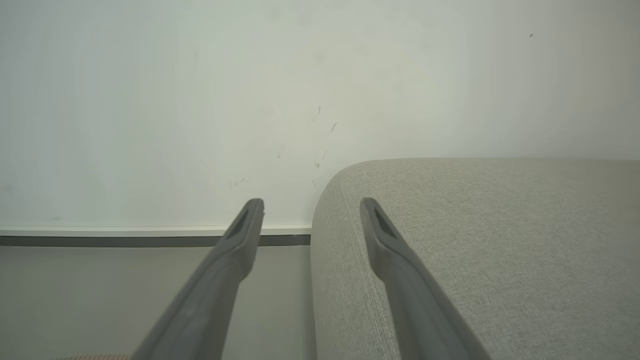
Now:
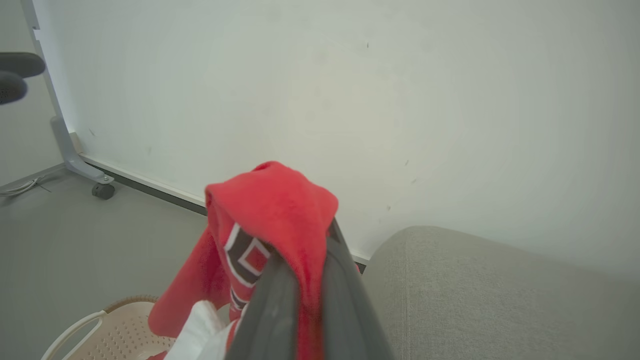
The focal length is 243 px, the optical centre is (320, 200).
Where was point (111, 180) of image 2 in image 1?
out of view
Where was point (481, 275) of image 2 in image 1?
[420, 184]
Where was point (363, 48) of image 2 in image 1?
out of view
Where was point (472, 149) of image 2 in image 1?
[375, 75]
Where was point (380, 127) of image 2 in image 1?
[277, 75]
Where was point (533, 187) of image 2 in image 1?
[441, 98]
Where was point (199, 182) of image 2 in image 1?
[88, 207]
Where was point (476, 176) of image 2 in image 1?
[388, 103]
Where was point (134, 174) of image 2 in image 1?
[1, 227]
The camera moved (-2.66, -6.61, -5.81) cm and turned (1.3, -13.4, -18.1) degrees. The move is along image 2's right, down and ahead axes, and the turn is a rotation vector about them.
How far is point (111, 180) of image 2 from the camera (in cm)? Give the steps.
Match in image 1: out of view, so can't triangulate
Estimated depth ≈ 78.9 cm
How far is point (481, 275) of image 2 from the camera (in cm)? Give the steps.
Match in image 1: (420, 184)
Lens distortion: small
With the camera's turn undone = (420, 184) rotated by (-1.3, 13.4, 18.1) degrees = (493, 234)
Parallax in y = 234 − 275 = -41 px
Pixels from centre = 234 − 200 = 34 px
Depth = (focal length × move down − pixels from centre × move ahead) / parallax = (243 × (-6.61) − 34 × (-5.81)) / (-41) = (-1606.23 − (-197.54)) / (-41) = -1408.69 / (-41) = 34.4 cm
